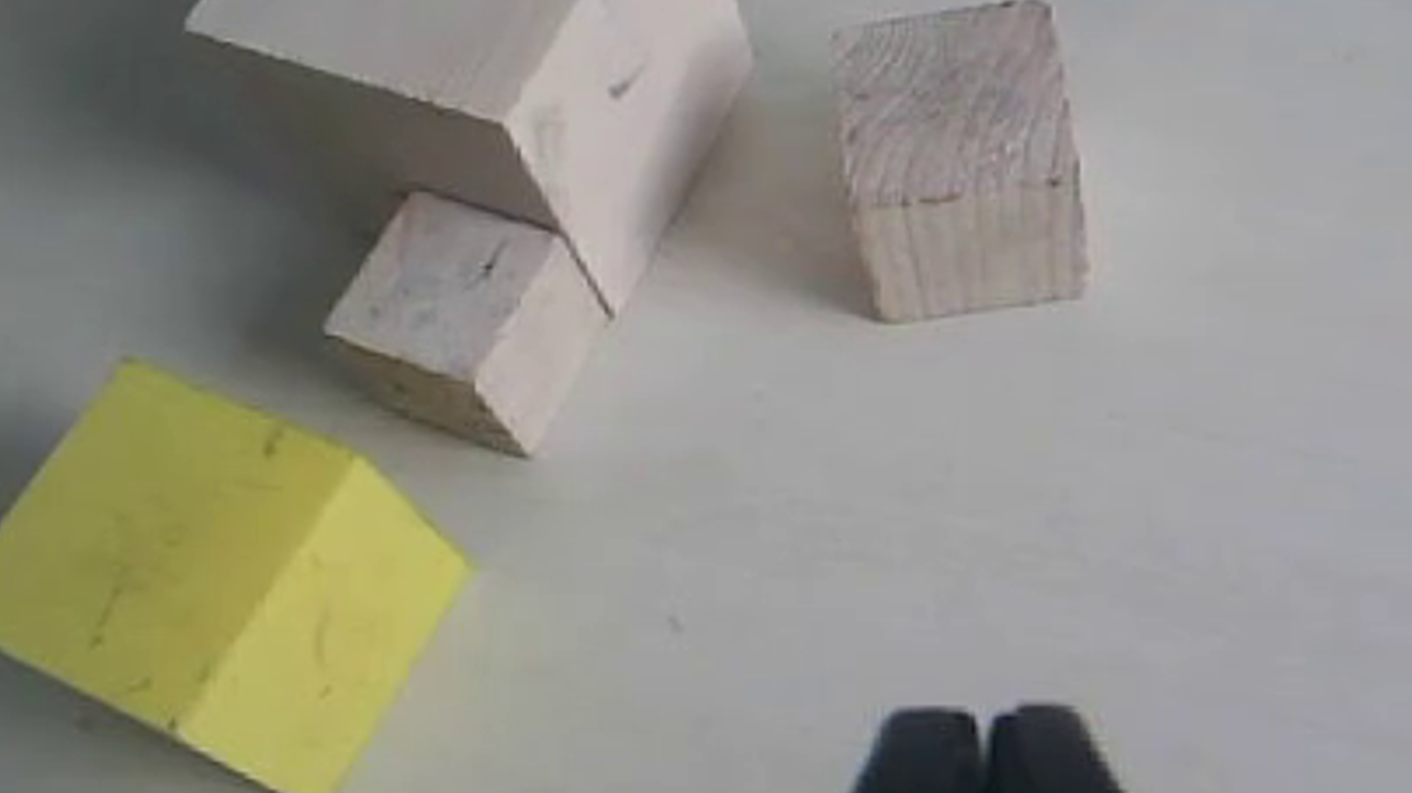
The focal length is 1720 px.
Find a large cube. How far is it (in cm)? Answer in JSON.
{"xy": [484, 5], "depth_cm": 35.6}
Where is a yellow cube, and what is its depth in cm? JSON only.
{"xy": [211, 567], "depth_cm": 32.6}
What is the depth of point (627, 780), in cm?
36.0
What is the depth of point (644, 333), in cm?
41.1
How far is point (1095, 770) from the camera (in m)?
0.104
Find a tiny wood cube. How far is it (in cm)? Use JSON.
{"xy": [962, 183], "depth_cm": 36.0}
